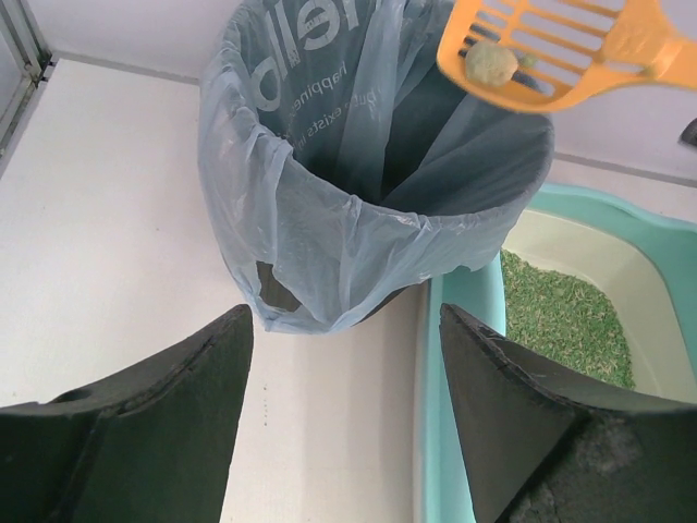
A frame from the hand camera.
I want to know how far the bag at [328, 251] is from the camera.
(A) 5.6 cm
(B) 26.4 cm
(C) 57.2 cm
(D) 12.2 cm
B
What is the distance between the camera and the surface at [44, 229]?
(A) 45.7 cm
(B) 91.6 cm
A
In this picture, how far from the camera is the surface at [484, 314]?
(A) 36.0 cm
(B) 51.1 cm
A
